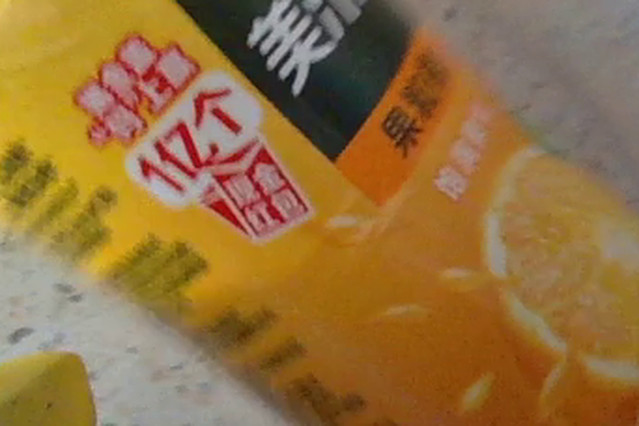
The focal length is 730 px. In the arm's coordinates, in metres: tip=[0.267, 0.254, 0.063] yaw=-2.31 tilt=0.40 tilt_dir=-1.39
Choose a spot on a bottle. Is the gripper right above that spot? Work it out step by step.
Bottle: at (105, 28)
Going straight down, the gripper lands at: (415, 387)
Gap right in the image ≈ -0.033 m
Gap up in the image ≈ 0.046 m
Image right, in the arm's axes = (cos(yaw), sin(yaw)) = (cos(-2.31), sin(-2.31)) = (-0.674, -0.739)
Image up, in the arm's axes = (-sin(yaw), cos(yaw)) = (0.739, -0.674)
Move = gap right × image right + gap up × image up = -0.033 × (-0.674, -0.739) + 0.046 × (0.739, -0.674) = (0.056, -0.007) m
Target = tip + move = (0.267, 0.254) + (0.056, -0.007) = (0.323, 0.247) m
Length of the move = √(0.056² + (-0.007)²) = 0.056 m
Lined up (within 0.02 m)? 0.056 ≥ 0.02, so no
